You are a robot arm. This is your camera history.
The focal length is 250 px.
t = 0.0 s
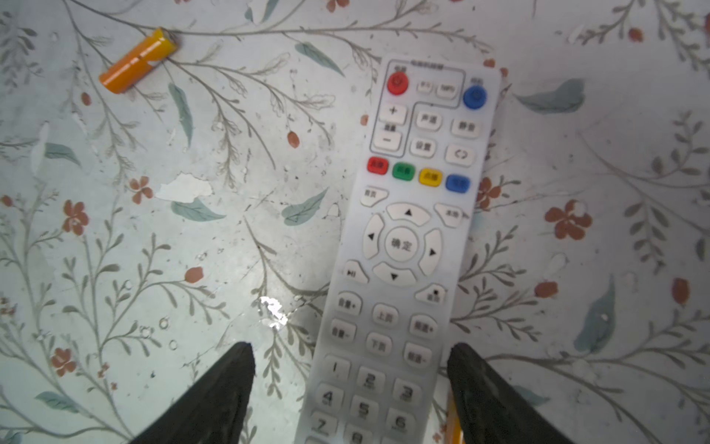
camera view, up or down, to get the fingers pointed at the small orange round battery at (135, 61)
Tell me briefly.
Up, as the camera sees it.

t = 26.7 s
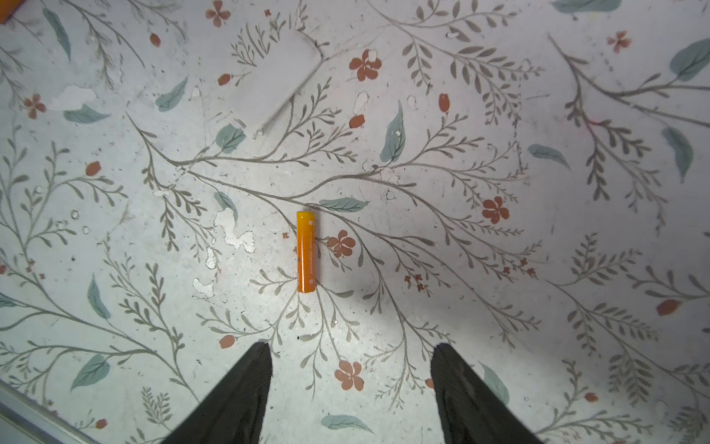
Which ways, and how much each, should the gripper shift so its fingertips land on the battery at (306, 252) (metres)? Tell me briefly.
0.024 metres to the left, 0.007 metres up and 0.055 metres forward to get there.

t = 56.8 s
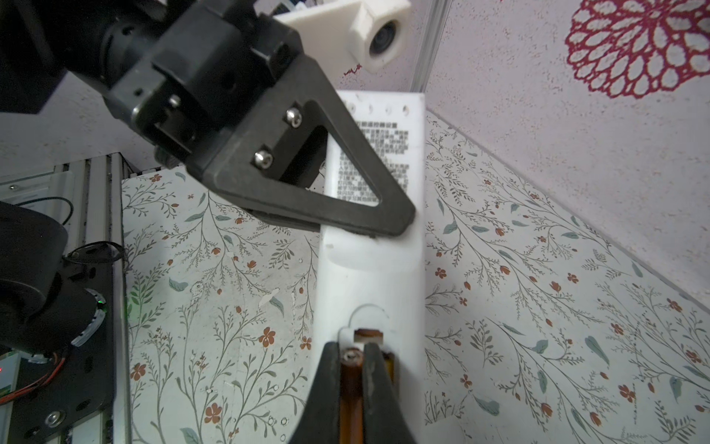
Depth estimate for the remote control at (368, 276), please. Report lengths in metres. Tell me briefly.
Its depth is about 0.105 metres.

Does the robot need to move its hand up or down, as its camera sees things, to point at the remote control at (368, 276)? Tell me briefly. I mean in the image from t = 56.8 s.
Up, in the camera frame.

